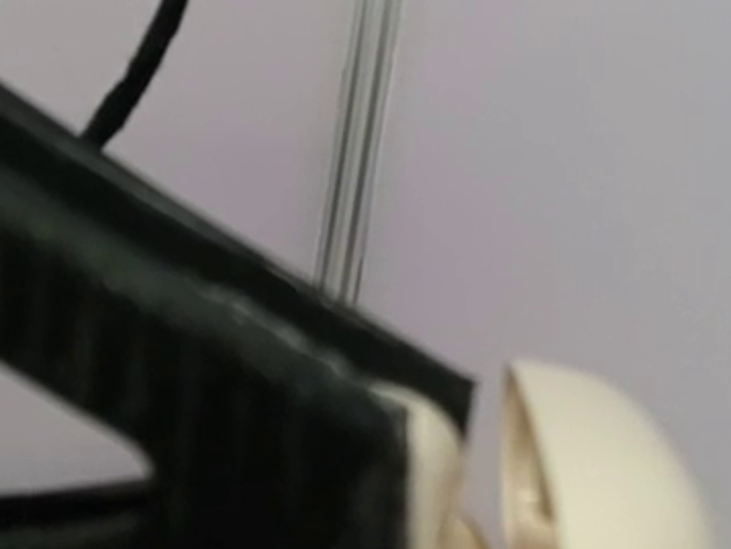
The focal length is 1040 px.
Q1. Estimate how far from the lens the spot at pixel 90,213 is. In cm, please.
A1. 9.0

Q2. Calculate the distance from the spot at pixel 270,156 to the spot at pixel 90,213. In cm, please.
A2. 83.4

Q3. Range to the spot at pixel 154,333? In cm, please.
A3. 6.1

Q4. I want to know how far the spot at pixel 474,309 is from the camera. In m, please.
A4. 0.873

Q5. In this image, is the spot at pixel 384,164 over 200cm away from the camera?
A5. no

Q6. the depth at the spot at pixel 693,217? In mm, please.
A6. 714

